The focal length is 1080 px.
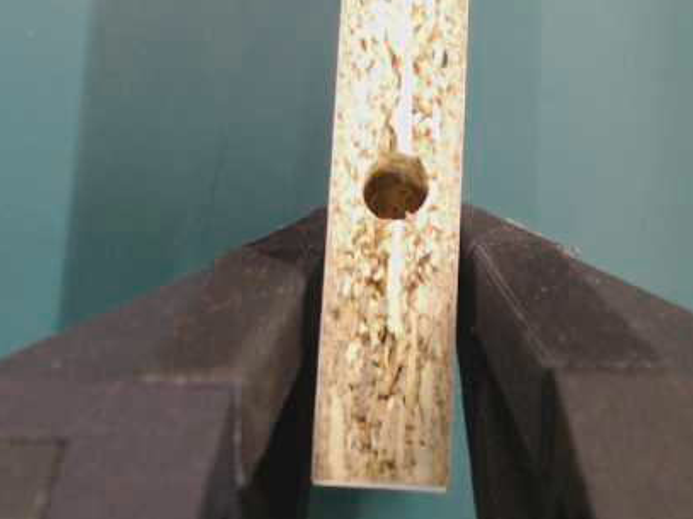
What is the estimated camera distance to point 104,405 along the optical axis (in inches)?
3.33

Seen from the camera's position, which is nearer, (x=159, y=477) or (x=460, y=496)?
(x=159, y=477)

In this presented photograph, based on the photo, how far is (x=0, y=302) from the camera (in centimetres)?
16.8

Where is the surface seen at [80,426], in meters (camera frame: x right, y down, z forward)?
(-0.020, 0.013, 0.082)

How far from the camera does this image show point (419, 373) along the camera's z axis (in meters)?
0.12

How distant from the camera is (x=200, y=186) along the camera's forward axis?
17.1 centimetres

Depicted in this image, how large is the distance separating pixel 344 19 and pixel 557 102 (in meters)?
0.05

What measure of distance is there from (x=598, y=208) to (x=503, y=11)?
36 millimetres

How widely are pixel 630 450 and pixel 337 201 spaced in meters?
0.07

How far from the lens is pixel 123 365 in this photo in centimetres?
9.1

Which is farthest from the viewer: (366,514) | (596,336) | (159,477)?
(366,514)

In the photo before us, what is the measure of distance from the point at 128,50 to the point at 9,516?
113mm

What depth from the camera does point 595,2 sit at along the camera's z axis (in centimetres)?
17.7

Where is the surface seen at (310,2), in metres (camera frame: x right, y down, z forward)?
(-0.006, -0.042, 0.176)

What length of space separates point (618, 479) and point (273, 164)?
104 mm

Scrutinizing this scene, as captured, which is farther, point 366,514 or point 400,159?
point 366,514

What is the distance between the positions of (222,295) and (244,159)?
0.06 metres

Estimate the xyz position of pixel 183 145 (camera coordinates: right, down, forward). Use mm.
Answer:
(-26, -18, 172)

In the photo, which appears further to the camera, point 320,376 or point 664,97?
point 664,97

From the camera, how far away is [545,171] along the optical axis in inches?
6.80

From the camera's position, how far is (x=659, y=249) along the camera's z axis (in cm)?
17.2

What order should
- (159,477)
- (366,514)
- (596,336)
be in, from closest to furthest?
1. (159,477)
2. (596,336)
3. (366,514)

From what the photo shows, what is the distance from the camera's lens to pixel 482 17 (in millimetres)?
176
